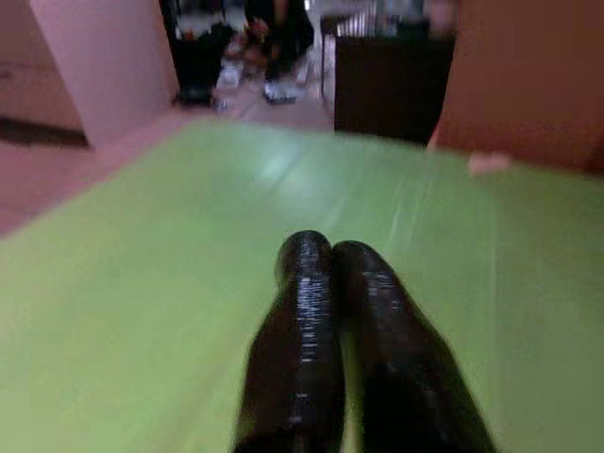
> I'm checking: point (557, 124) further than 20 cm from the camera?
Yep.
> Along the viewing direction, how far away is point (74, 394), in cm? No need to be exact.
Roughly 20 cm.
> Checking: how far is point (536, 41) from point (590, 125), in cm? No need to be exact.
Around 10 cm, point to point.
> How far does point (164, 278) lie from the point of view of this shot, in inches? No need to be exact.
Roughly 10 in from the viewpoint.
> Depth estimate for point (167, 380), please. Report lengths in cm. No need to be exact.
It's 20 cm away.
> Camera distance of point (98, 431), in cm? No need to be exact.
The camera is 18 cm from point (98, 431).
